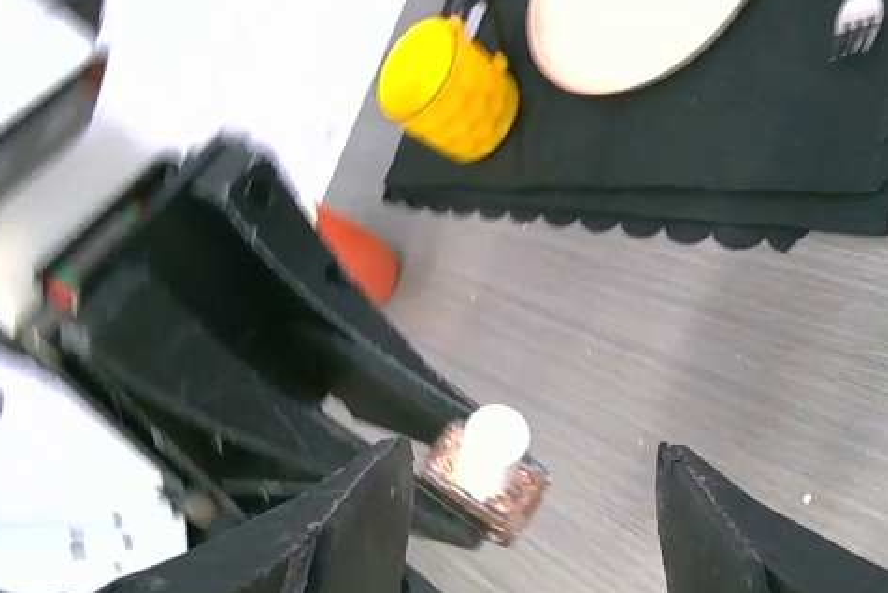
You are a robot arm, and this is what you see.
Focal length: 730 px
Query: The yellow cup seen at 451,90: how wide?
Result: ~4.5 inches
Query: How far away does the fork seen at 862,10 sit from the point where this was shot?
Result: ~17.5 inches
